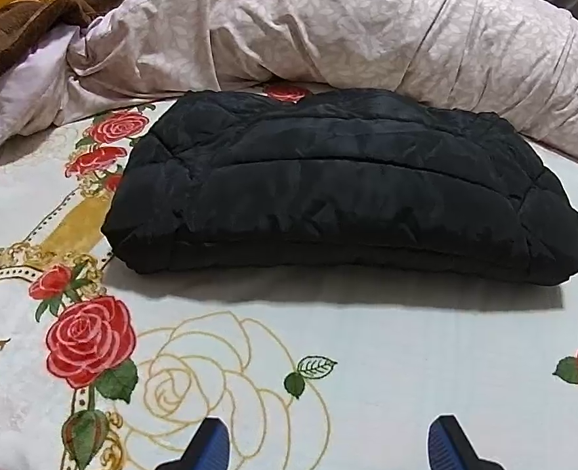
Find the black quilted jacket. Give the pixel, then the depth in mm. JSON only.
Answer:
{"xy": [343, 190], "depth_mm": 346}

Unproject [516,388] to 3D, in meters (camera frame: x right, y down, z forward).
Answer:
(0.206, 0.132, 0.304)

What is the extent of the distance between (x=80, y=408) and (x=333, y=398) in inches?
8.25

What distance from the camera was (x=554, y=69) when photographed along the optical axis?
0.623 m

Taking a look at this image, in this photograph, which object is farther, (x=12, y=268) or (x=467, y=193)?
(x=12, y=268)

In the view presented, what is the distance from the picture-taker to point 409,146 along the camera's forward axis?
0.373 metres

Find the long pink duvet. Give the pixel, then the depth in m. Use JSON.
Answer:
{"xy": [432, 26], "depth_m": 0.669}

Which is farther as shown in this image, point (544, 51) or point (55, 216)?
point (544, 51)

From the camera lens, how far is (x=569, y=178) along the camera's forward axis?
61.5 centimetres

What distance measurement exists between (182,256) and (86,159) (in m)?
0.343

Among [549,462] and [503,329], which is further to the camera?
[503,329]

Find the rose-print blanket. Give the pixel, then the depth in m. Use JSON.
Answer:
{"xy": [399, 367], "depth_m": 0.321}

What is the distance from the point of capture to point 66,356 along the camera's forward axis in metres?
0.311

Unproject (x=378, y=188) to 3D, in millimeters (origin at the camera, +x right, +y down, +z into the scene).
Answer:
(77, -42, 347)

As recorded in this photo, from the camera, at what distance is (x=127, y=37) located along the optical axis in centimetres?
62.3

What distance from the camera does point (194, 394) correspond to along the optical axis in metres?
0.294

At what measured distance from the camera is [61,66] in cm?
61.0

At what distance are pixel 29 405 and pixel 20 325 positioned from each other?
0.094 meters

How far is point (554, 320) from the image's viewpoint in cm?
36.6

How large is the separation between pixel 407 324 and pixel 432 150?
0.566ft
